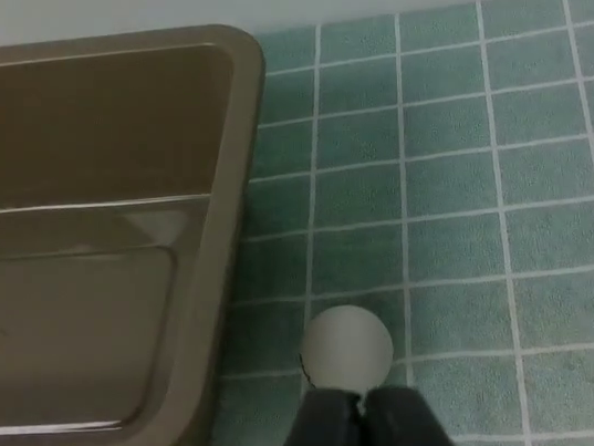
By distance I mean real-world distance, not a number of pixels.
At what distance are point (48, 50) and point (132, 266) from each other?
0.386ft

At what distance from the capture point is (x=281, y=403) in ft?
1.497

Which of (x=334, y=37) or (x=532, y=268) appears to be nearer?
(x=532, y=268)

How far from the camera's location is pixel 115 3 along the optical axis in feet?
1.984

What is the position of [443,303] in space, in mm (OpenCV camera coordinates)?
(68, 38, 468)

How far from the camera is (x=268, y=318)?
487mm

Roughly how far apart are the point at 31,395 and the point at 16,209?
124 mm

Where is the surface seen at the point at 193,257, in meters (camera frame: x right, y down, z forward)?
(-0.054, 0.018, 0.520)

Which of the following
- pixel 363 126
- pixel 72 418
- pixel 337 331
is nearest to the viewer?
pixel 337 331

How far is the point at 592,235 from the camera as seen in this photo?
47.2 centimetres

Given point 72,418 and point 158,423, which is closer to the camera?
point 158,423

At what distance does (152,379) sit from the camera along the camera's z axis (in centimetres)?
48.0

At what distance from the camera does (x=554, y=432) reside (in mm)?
417

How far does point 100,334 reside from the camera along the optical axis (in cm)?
50.5

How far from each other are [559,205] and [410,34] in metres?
0.157

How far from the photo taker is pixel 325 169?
538 mm

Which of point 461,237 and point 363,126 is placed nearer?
point 461,237

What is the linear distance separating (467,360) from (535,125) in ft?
0.474

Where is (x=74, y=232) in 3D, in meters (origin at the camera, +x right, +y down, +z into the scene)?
(-0.121, 0.005, 0.551)

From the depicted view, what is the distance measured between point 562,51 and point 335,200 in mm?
154

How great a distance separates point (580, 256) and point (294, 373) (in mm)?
144

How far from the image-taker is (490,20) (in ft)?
1.900

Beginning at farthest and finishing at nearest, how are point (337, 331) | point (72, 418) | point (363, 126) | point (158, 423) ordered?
point (363, 126)
point (72, 418)
point (337, 331)
point (158, 423)
